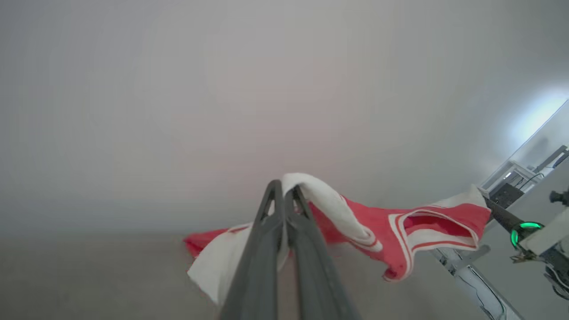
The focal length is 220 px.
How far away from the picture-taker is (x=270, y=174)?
0.417m

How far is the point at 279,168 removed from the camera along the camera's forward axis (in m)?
0.419

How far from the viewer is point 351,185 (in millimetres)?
526

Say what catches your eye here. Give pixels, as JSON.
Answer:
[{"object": "garment", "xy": [426, 227]}]
